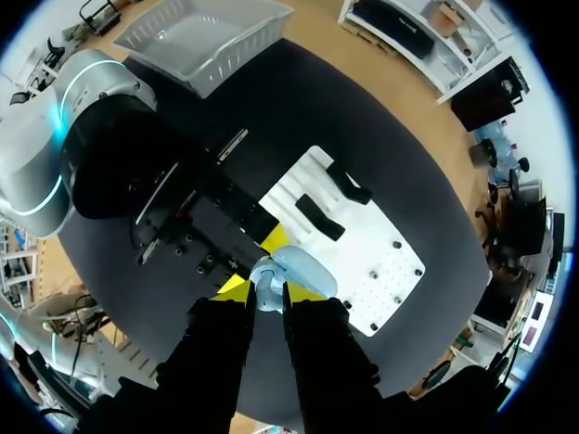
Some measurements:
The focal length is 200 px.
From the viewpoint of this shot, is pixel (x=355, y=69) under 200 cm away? Yes
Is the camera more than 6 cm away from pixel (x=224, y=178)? Yes
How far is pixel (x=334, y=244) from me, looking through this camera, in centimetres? 26.8
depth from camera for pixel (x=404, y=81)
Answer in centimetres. 109.5
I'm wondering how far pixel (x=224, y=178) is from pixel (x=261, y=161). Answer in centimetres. 15.0
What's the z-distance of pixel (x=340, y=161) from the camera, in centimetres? 27.4
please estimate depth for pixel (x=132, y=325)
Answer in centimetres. 23.8
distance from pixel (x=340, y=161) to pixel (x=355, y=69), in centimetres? 130.8
